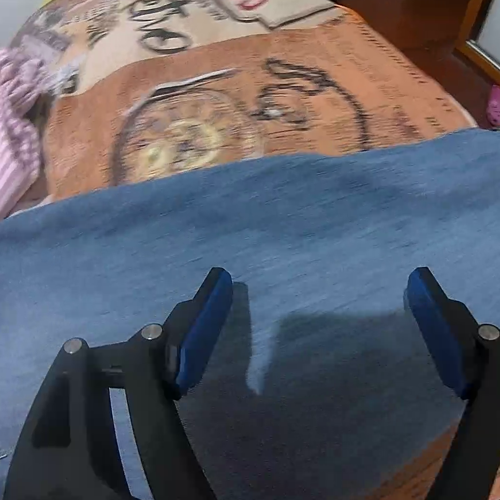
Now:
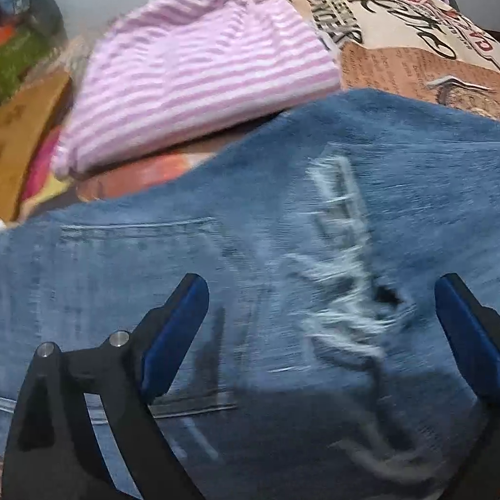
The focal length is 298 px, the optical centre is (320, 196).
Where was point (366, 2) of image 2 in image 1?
[134, 5]
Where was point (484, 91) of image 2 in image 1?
[210, 81]
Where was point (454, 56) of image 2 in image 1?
[187, 45]
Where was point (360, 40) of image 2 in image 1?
[73, 89]
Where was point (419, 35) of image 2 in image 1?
[142, 39]
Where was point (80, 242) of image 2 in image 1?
out of view
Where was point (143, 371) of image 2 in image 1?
on the gripper
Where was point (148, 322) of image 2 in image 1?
on the gripper
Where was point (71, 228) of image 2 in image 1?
out of view
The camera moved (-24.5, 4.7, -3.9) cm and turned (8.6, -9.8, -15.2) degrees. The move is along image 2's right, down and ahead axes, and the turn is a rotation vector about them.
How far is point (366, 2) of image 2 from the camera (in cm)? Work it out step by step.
In image 1: (134, 5)
Lens distortion: too large to triangulate
Estimated depth ≈ 47.8 cm
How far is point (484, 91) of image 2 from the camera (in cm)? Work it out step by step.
In image 1: (210, 81)
Lens distortion: too large to triangulate
Estimated depth ≈ 33.0 cm
